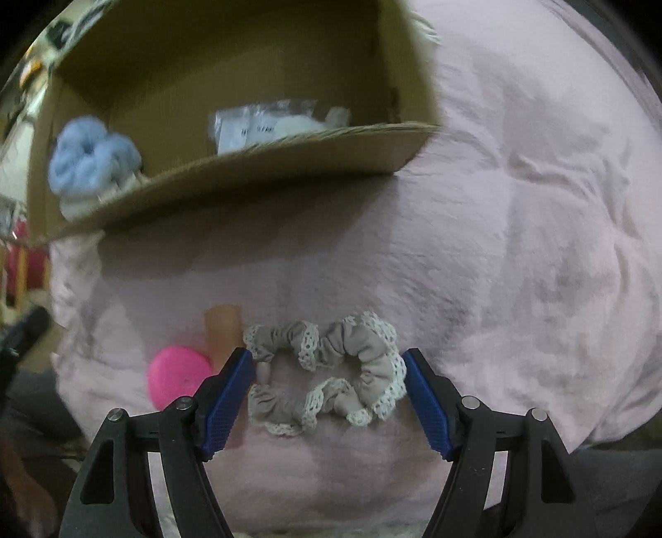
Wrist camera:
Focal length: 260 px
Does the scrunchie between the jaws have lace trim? Yes, it does.
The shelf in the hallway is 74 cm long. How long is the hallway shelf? The hallway shelf is 74 cm long.
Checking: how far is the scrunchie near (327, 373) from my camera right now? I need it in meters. 0.116 metres.
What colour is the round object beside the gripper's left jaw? Bright pink
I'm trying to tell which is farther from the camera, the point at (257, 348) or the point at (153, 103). The point at (153, 103).
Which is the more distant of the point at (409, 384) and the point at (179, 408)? The point at (409, 384).
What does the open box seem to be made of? It seems to be made of cardboard.
